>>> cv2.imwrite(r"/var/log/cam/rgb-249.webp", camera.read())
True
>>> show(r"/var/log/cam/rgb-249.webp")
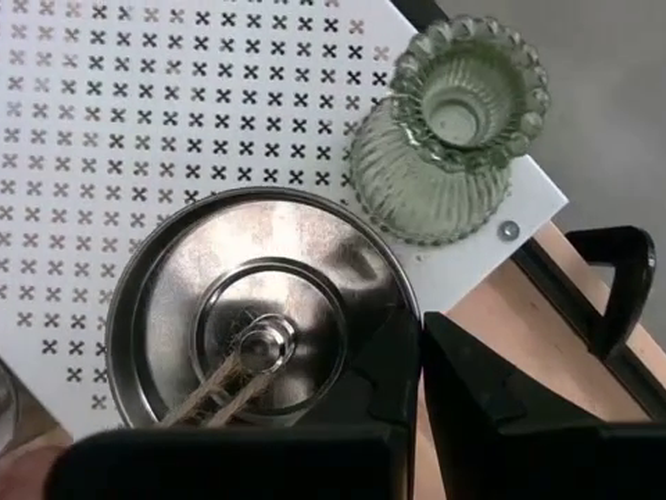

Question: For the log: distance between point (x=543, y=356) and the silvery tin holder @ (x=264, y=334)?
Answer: 295 mm

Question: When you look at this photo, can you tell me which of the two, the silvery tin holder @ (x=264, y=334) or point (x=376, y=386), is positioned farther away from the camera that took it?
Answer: The silvery tin holder @ (x=264, y=334)

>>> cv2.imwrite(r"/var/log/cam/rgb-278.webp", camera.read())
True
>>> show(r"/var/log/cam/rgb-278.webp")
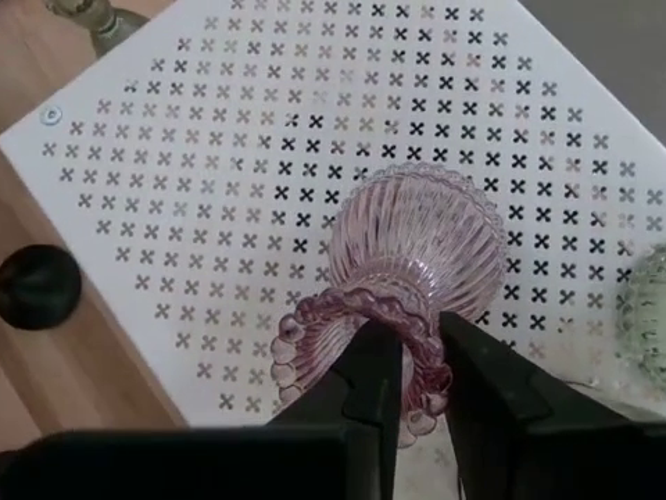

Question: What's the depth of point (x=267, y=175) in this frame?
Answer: 207 mm

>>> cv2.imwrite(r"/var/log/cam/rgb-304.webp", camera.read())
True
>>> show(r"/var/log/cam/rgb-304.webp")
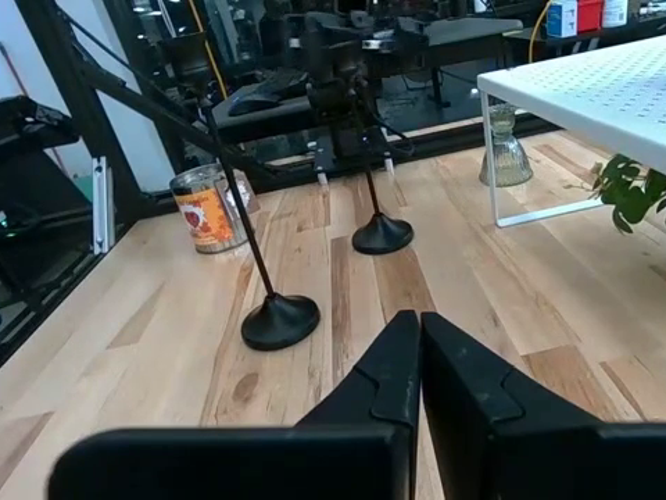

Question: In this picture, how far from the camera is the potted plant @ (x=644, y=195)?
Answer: 319 mm

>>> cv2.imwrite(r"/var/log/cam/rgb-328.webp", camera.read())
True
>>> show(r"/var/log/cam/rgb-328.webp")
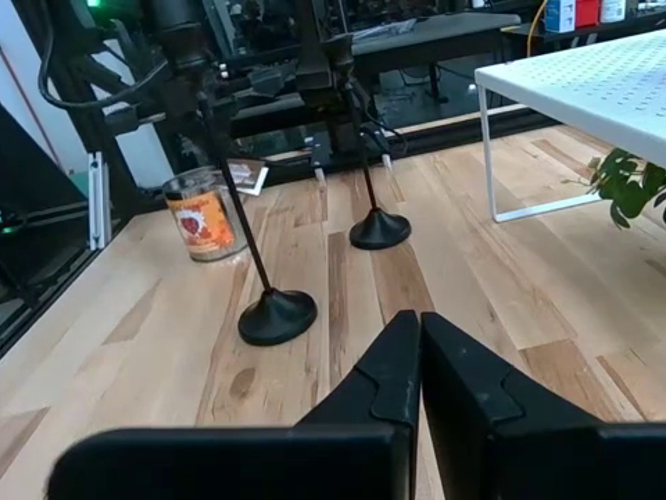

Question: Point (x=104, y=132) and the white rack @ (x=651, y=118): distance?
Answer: 700 mm

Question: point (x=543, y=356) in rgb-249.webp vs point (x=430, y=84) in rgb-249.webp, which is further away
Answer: Point (x=543, y=356) in rgb-249.webp

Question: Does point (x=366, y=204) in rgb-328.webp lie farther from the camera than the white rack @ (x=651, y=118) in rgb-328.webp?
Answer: Yes

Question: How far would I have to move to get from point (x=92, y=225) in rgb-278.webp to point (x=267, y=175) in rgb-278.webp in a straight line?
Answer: 84 mm

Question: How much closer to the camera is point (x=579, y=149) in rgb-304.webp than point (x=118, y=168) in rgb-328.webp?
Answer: 114 mm

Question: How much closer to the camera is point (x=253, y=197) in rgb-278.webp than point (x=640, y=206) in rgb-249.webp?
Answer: 916 mm

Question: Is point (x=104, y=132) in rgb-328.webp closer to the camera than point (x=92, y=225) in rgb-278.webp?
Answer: No

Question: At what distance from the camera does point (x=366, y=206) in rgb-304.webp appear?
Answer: 596 mm

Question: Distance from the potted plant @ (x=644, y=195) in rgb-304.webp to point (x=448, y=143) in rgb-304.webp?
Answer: 426 mm

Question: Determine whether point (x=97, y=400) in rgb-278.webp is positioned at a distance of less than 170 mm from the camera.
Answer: No

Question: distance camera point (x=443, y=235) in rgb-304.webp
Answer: 480 mm

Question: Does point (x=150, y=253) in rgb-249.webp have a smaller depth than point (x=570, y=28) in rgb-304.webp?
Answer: Yes

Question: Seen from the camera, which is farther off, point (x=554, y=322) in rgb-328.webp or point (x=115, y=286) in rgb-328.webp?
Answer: Point (x=115, y=286) in rgb-328.webp

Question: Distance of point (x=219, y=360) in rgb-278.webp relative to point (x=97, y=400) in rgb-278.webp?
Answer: 227 mm

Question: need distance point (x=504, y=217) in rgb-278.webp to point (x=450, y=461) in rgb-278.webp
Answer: 102 mm

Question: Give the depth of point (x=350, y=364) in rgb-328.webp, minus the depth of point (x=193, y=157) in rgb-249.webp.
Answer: 132 mm

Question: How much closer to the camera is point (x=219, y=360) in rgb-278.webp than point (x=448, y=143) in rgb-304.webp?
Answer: 521 mm

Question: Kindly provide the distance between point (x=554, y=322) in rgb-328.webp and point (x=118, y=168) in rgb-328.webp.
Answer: 653 mm

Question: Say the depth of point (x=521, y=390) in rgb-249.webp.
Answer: 64 mm

